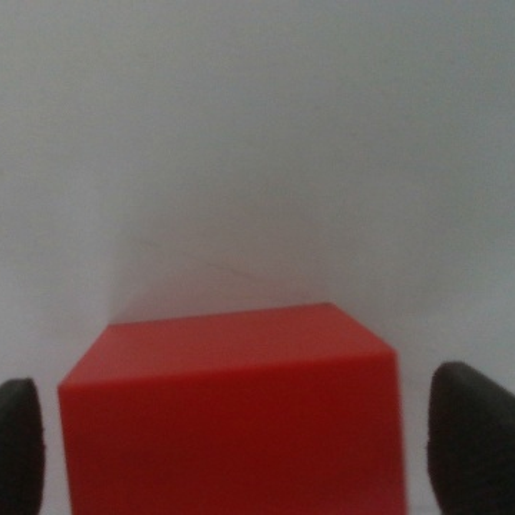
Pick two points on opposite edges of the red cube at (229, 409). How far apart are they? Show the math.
True size ≈ 5.6 cm
Edge pixels: (62, 409), (398, 409)
Apparent size = 398 - 62 = 336 px
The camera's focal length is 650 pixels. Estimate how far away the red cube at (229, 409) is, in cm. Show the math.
Depth = focal length · true size / apparent size = 650 · 5.6 / 336 = 10.8 cm
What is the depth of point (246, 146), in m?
0.15
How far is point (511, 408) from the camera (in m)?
0.10
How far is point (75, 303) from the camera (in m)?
0.15
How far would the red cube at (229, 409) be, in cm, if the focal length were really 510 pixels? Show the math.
Depth = focal length · true size / apparent size = 510 · 5.6 / 336 = 8.5 cm
